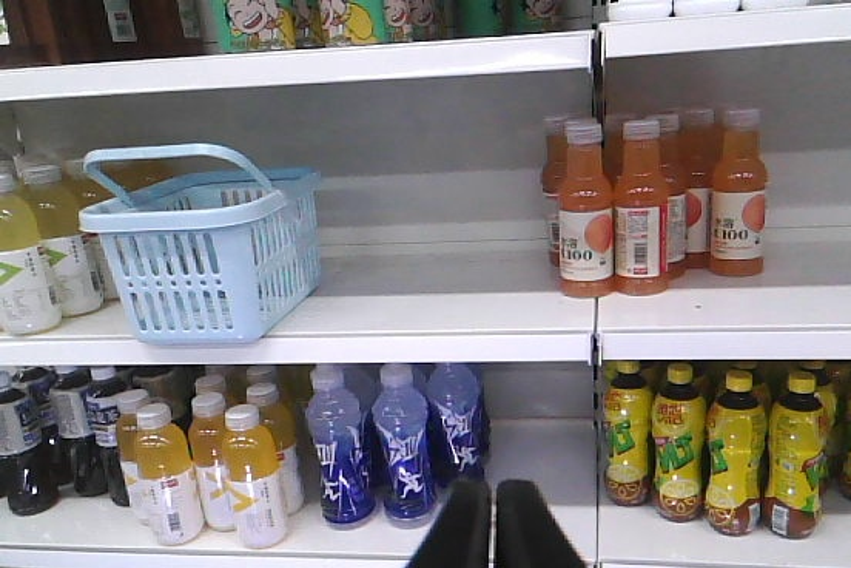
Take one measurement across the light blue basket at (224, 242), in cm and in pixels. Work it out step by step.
True span ≈ 25.7 cm
Edges: (102, 245), (317, 241)
Span in the image = √((317 − 102)² + (245 − 241)²) = 215 px
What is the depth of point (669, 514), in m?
0.970
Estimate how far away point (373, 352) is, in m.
0.847
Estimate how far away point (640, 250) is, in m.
0.881
